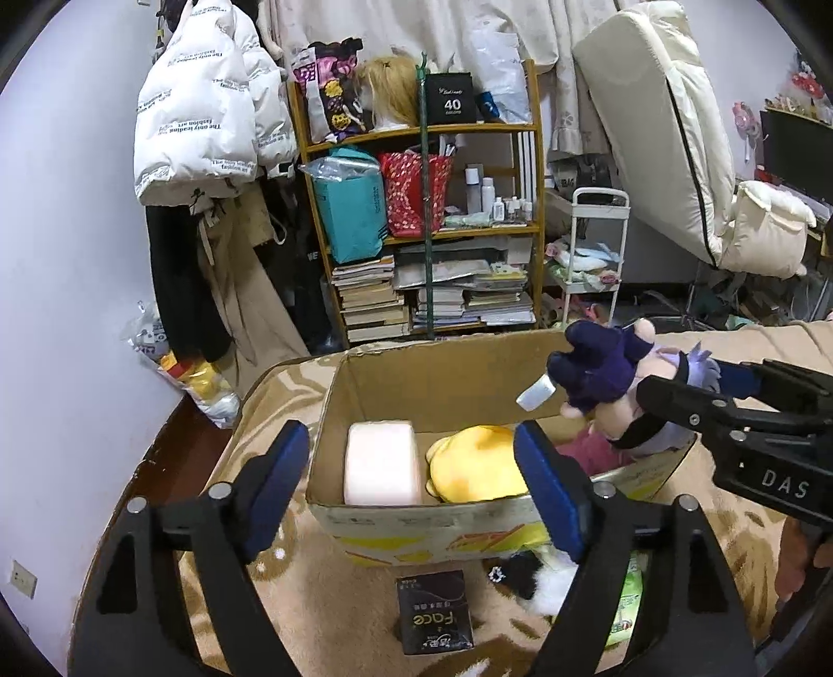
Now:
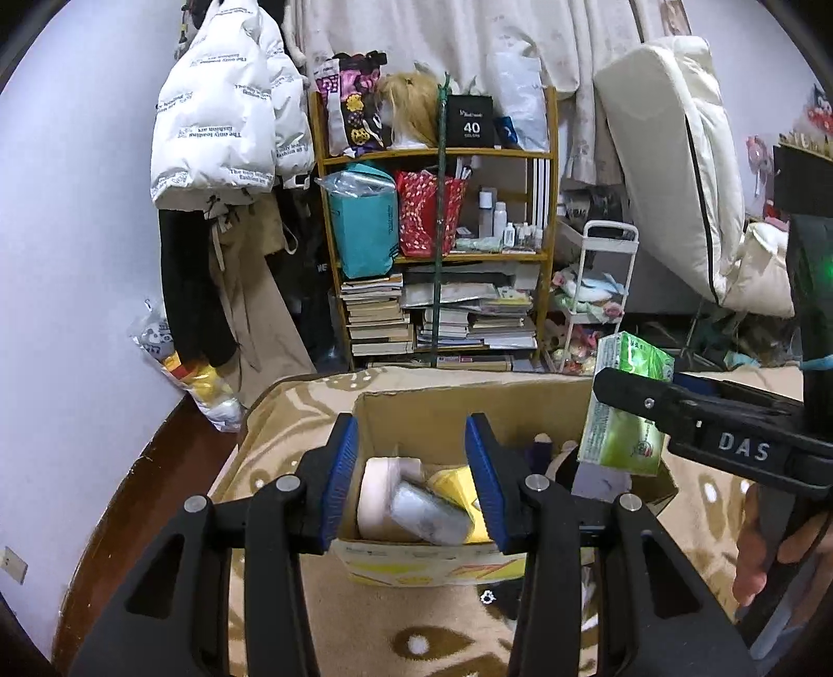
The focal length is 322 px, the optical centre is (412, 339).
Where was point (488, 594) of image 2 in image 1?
[496, 571]
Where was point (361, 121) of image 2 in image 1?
[341, 106]
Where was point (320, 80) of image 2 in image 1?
[297, 70]
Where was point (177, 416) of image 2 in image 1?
[177, 417]
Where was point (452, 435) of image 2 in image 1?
[445, 397]
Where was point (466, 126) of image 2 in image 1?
[447, 104]
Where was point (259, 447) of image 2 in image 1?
[251, 431]
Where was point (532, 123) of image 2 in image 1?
[514, 97]
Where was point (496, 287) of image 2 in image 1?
[489, 263]
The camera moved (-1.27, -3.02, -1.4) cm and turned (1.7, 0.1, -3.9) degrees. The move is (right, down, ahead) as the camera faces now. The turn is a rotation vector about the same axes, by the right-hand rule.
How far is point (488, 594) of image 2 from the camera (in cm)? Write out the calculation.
Match in image 1: (496, 571)
Lens distortion: too large to triangulate
Estimated depth ~ 19.4 cm
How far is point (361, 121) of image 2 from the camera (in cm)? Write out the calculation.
Match in image 1: (341, 106)
Lens distortion: too large to triangulate
Estimated depth ~ 73.3 cm
